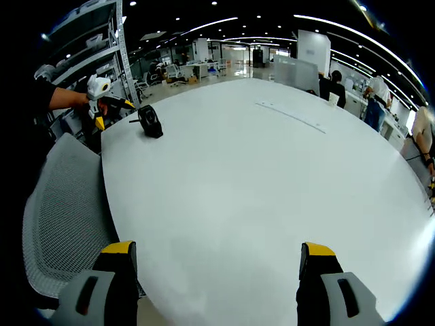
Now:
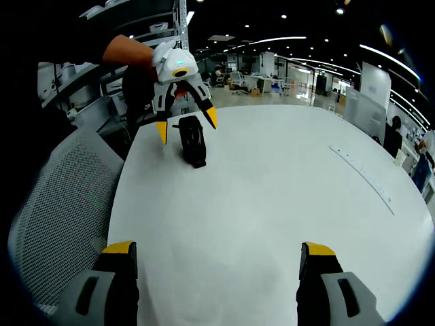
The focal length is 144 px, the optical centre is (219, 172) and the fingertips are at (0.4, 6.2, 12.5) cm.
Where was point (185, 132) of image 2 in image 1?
[144, 116]
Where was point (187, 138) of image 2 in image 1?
[147, 119]
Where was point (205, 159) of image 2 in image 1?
[162, 130]
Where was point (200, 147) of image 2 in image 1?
[156, 124]
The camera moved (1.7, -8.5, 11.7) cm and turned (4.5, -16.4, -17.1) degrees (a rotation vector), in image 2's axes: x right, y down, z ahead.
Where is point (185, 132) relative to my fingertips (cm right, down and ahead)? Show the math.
Same point in image 1: (144, 116)
Lens distortion: too large to triangulate
Estimated depth ≈ 28.2 cm
Right of the camera ≈ -7.1 cm
Down from the camera ≈ -8.4 cm
From the fingertips = (right, down, depth) - fingertips = (-7.1, -8.4, 28.2) - (0.4, 6.2, 12.5) = (-7.5, -14.6, 15.7) cm
Between the fingers? no
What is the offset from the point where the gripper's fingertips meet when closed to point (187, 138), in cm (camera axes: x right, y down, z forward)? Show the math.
Same point in image 1: (147, 119)
Lens distortion: too large to triangulate
Estimated depth ≈ 28.2 cm
Right of the camera ≈ -6.5 cm
Down from the camera ≈ -7.1 cm
From the fingertips = (right, down, depth) - fingertips = (-6.5, -7.1, 28.2) - (0.4, 6.2, 12.5) = (-6.9, -13.3, 15.7) cm
Between the fingers? no
